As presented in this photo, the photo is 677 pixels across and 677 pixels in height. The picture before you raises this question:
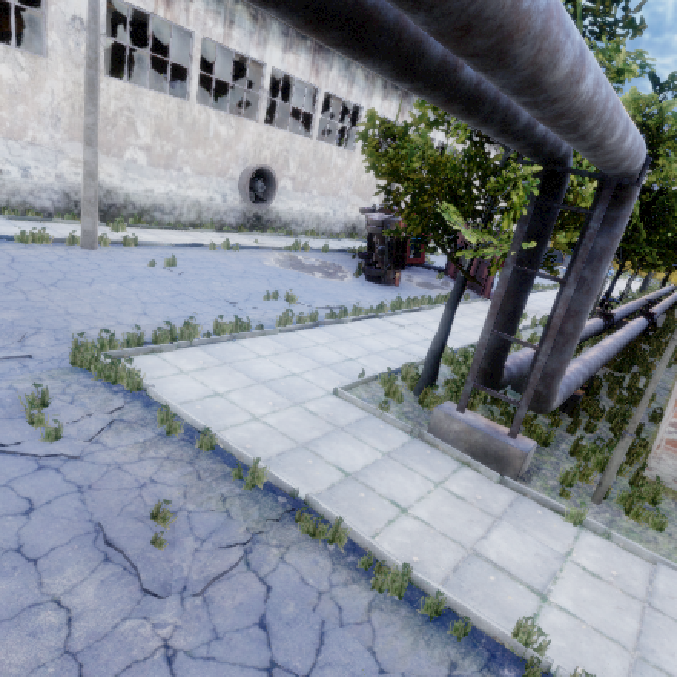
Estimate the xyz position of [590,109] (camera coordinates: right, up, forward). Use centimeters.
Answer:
(213, 191, 423)

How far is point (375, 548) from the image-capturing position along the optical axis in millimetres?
5609

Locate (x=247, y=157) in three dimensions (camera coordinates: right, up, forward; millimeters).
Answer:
(-4547, 9060, 25954)

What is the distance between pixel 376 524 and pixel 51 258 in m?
13.0

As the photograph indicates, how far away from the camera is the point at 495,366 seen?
8.75 m

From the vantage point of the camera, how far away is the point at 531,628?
4.67 metres

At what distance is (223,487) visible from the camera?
20.8ft

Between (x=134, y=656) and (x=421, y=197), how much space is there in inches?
321

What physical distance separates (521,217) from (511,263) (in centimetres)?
70

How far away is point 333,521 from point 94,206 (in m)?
14.2

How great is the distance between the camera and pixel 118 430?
709 cm

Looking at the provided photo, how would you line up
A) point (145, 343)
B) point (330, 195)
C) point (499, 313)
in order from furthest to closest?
point (330, 195), point (145, 343), point (499, 313)

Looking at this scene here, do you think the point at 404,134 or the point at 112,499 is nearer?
the point at 112,499

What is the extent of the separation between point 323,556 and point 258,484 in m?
1.45

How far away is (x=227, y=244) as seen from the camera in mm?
21380

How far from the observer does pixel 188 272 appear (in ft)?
54.1

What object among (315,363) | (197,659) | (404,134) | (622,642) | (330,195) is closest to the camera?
(197,659)

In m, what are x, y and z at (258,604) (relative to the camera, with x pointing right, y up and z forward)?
(-0.79, -2.65, 4.71)

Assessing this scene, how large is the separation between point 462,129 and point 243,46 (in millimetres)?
19001

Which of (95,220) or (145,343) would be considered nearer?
(145,343)

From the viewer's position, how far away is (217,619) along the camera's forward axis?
4.46 m

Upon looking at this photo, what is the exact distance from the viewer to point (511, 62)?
3.06 m

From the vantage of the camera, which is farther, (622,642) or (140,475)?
(140,475)
